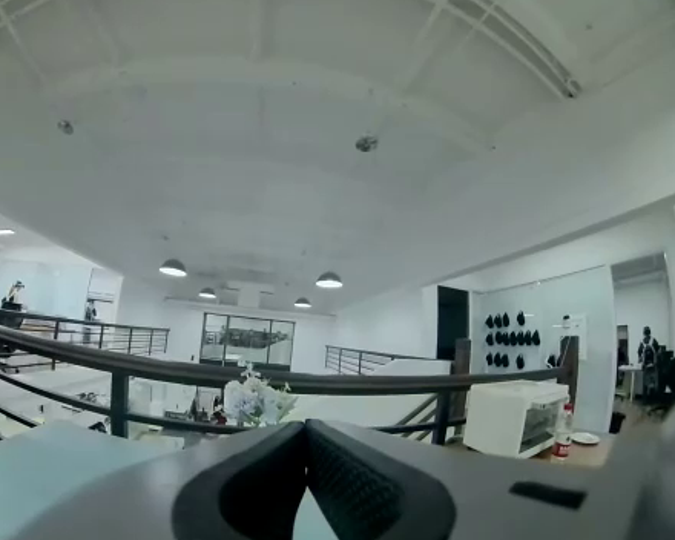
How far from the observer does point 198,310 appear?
16.615 feet

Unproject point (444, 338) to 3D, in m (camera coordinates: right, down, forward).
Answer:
(1.845, 1.118, 3.764)

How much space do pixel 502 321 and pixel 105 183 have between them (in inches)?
275.03

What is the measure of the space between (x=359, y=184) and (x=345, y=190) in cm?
22.1

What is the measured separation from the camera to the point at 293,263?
17.296 feet

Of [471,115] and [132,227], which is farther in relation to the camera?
[132,227]

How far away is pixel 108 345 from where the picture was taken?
309.0 cm

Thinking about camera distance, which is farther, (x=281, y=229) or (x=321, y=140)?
(x=281, y=229)

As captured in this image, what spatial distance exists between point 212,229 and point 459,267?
4062 mm

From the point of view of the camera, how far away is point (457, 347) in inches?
108.14

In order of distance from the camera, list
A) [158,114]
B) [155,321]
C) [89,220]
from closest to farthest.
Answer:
1. [158,114]
2. [89,220]
3. [155,321]

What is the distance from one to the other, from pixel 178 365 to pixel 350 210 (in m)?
3.422

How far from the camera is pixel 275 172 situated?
296.6 centimetres

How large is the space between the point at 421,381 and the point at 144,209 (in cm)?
452.5

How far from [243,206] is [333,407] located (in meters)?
3.183

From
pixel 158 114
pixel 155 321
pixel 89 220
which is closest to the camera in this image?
pixel 158 114

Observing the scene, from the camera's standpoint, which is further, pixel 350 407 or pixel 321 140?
pixel 321 140

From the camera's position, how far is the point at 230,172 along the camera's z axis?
288.1 cm

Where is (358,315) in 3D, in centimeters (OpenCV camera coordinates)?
(51.6, 108.8, 556.6)

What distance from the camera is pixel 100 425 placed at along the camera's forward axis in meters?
2.123

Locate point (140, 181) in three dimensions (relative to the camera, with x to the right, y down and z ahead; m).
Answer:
(-2.844, -1.430, 2.637)

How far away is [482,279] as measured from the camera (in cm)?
403.8

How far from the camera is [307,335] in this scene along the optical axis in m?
6.114
